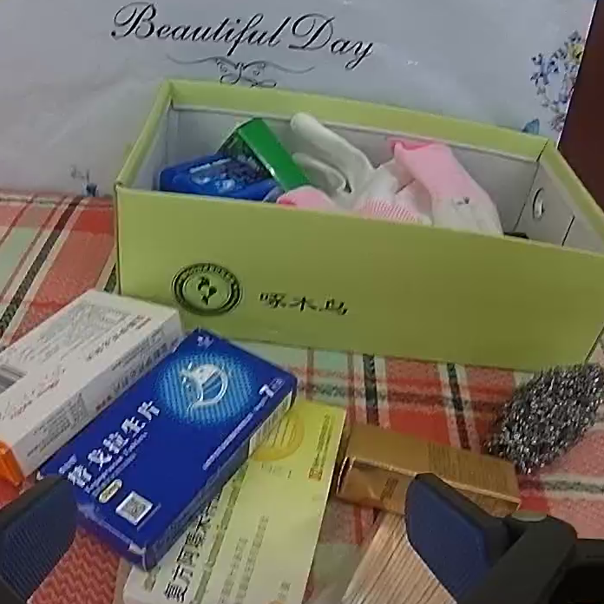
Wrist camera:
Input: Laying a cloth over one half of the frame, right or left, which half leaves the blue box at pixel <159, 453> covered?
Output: Left
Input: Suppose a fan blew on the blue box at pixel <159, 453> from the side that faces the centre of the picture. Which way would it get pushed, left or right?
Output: Left
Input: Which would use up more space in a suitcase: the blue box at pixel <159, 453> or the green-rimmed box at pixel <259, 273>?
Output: The green-rimmed box
